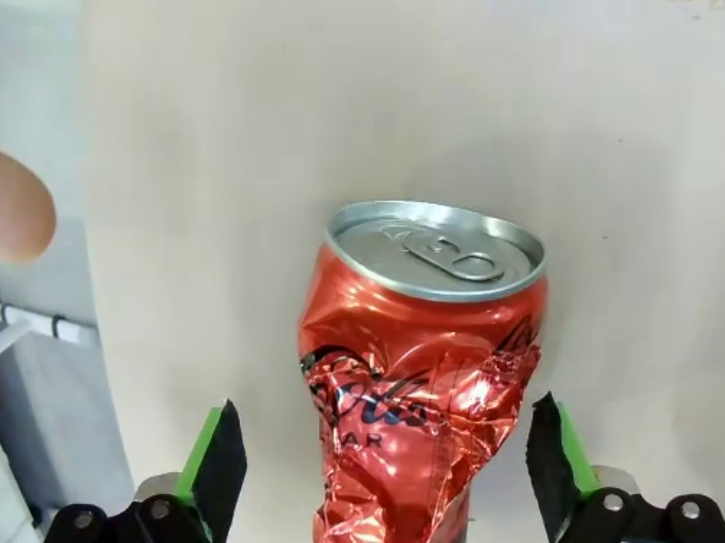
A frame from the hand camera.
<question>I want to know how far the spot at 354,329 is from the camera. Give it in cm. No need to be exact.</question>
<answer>Roughly 10 cm</answer>
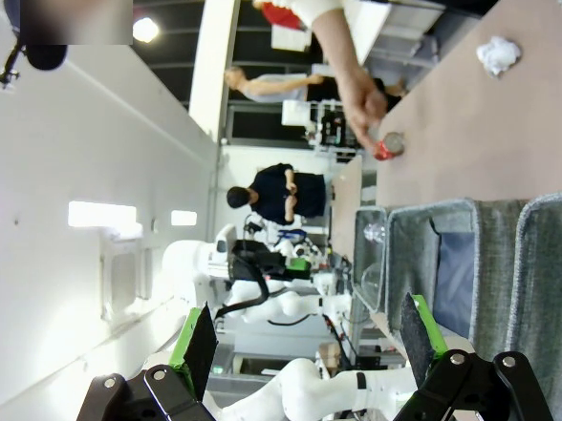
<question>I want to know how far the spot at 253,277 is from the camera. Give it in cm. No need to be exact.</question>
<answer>Roughly 72 cm</answer>
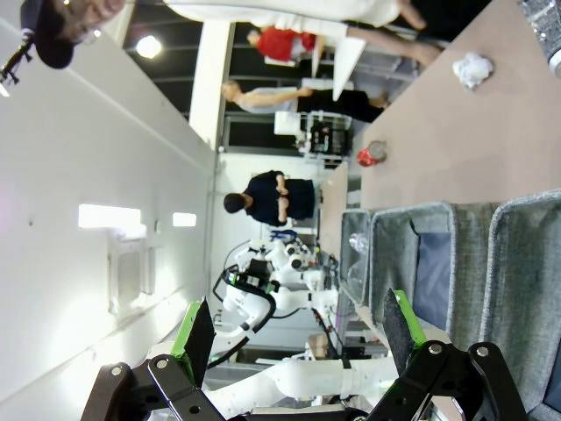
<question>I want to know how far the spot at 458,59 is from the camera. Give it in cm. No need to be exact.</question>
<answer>Roughly 41 cm</answer>
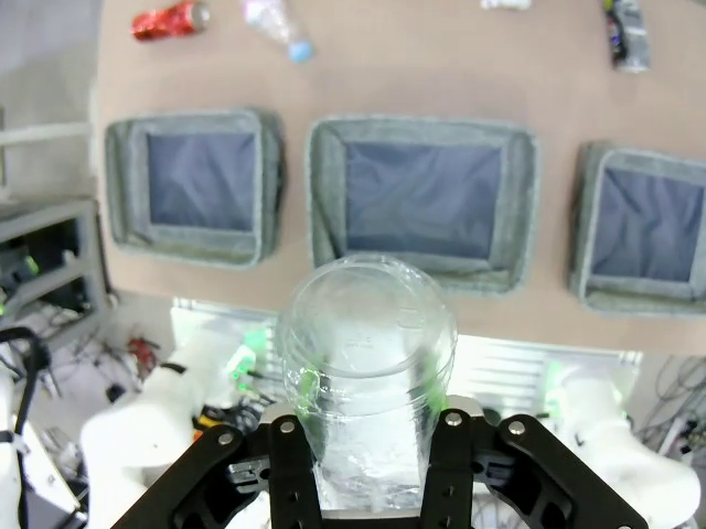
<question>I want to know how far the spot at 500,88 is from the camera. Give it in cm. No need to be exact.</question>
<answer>Roughly 48 cm</answer>
